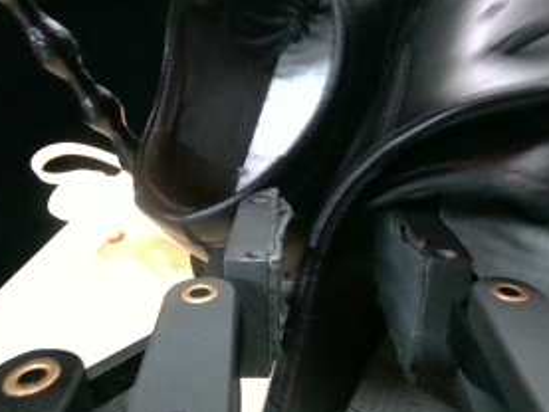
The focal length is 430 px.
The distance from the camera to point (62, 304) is 40.3 centimeters.
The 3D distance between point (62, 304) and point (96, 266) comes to 4.3 centimeters.
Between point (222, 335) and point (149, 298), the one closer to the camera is point (222, 335).
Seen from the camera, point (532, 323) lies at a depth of 6.2 centimeters.
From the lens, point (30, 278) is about 44.1 centimeters away.
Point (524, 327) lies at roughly 6.2 centimeters from the camera.
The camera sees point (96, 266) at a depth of 42.1 centimeters.
